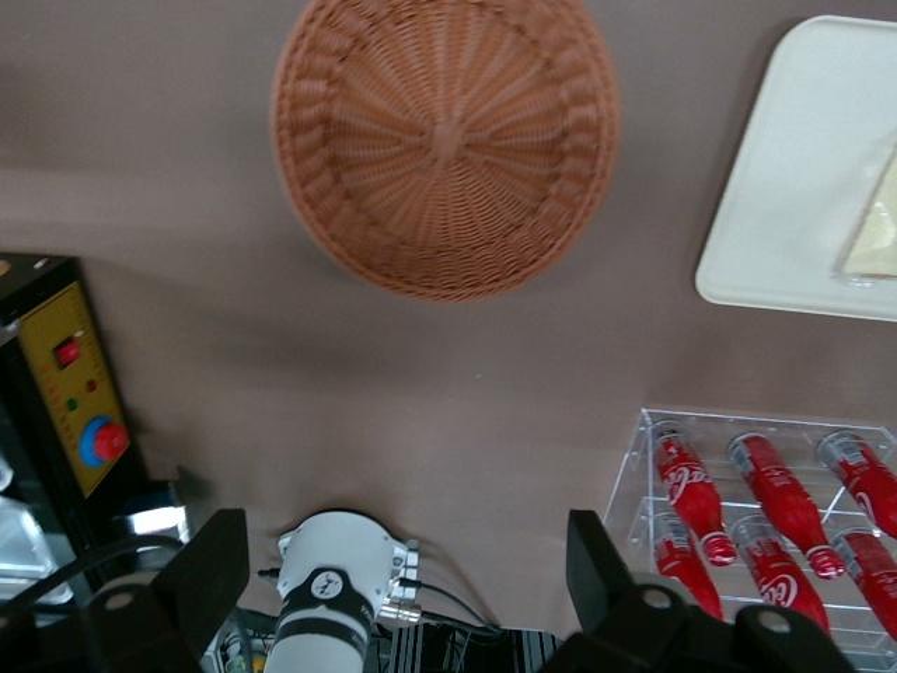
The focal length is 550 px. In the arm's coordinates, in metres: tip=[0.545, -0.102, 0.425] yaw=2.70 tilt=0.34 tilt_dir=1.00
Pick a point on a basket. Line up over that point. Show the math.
Basket: pixel (446, 129)
Going straight down, the gripper lands at: (454, 191)
Gap right in the image ~ -0.008 m
Gap up in the image ~ 0.057 m
Image right, in the arm's axes = (cos(yaw), sin(yaw)) = (cos(2.70), sin(2.70)) = (-0.904, 0.427)
Image up, in the arm's axes = (-sin(yaw), cos(yaw)) = (-0.427, -0.904)
Move = gap right * image right + gap up * image up = -0.008 * (-0.904, 0.427) + 0.057 * (-0.427, -0.904) = (-0.017, -0.055) m
Target = tip + move = (0.545, -0.102) + (-0.017, -0.055) = (0.528, -0.157) m
Distance to move = sqrt((-0.017)**2 + (-0.055)**2) = 0.058 m
Lined up before the move (within 0.02 m)? 0.058 >= 0.02, so no
